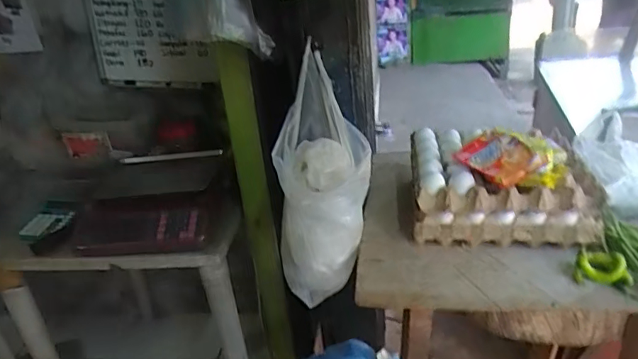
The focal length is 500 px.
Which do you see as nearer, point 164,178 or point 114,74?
point 164,178

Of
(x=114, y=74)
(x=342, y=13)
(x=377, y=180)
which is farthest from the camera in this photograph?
(x=114, y=74)

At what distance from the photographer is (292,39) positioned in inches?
41.60

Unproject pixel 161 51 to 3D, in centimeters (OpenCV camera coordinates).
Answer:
(-46.7, -38.0, 148.7)

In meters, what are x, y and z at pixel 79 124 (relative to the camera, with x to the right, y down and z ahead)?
(-0.714, -0.164, 1.494)

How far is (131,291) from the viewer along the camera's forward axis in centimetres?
175.9

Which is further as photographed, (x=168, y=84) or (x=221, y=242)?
(x=168, y=84)

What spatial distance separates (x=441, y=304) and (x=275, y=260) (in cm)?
64.2

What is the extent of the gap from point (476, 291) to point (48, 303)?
1.787 meters

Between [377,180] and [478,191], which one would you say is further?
[377,180]

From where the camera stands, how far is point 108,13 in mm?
1505

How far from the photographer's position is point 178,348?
1.780m

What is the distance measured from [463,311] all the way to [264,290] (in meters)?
0.765

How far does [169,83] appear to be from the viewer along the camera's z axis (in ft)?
4.993

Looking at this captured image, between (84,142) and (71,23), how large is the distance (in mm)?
354

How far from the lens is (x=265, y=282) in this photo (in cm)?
138.4

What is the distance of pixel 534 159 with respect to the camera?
845 millimetres

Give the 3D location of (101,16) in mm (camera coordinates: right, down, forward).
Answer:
(-667, -498, 1531)

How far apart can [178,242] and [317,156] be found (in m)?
0.424

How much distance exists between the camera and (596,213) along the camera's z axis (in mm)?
800

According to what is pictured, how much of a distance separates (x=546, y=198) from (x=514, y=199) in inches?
1.92

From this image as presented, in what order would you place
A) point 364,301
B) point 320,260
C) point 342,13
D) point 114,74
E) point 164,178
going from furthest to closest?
1. point 114,74
2. point 164,178
3. point 342,13
4. point 320,260
5. point 364,301

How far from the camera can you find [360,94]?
39.50 inches
